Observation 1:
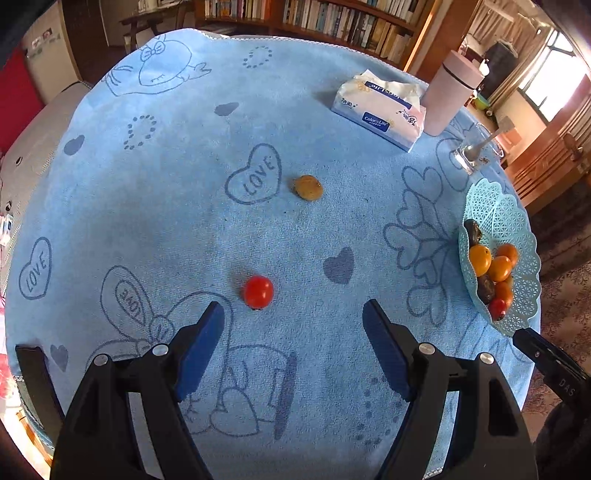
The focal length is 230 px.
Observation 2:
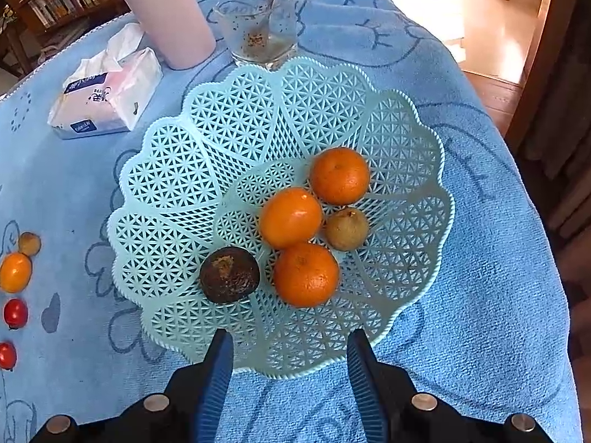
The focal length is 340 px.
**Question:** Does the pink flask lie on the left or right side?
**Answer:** left

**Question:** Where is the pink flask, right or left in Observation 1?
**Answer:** right

